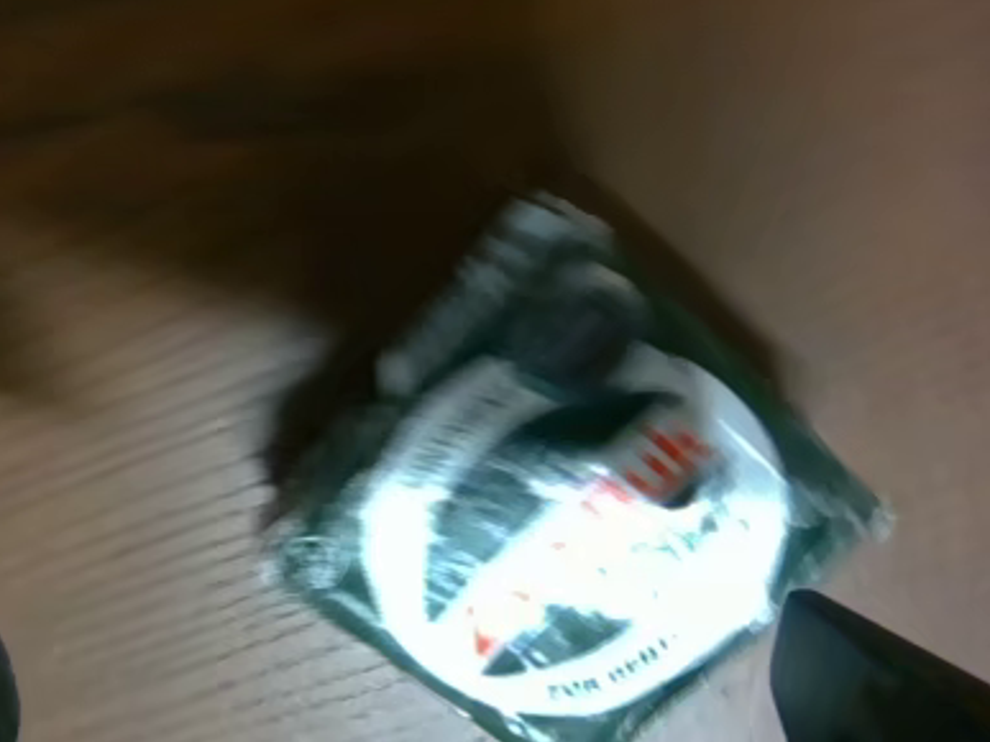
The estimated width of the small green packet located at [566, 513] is 64 millimeters.
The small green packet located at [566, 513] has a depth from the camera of 110 millimeters.
